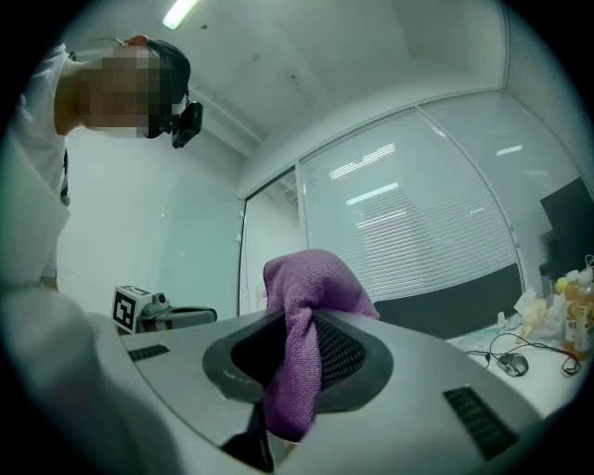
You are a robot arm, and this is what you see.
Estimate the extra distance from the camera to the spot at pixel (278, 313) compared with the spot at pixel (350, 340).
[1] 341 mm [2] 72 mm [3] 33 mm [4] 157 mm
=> [3]
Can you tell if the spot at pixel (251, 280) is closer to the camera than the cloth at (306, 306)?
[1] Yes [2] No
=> [2]
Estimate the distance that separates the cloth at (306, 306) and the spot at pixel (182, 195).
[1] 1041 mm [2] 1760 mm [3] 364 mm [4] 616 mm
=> [2]
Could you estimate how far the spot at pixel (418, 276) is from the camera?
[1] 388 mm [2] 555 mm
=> [2]
